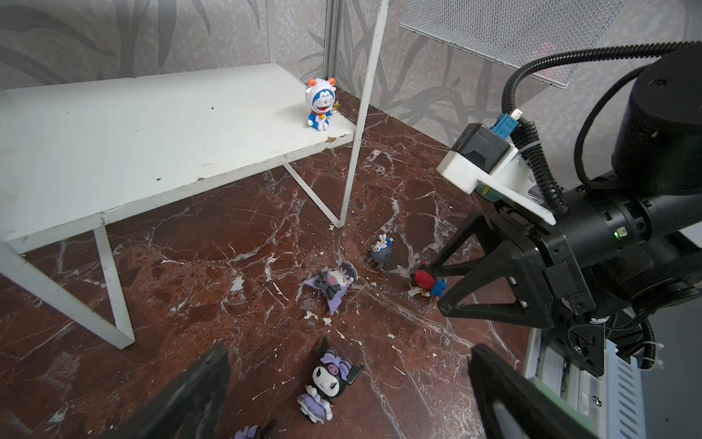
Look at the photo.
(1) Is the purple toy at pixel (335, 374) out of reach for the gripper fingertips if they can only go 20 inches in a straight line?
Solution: no
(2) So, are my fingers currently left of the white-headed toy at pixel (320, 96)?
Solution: no
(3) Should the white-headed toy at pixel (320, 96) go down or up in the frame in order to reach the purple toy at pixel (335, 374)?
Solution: down
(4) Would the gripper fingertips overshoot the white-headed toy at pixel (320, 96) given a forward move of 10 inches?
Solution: yes
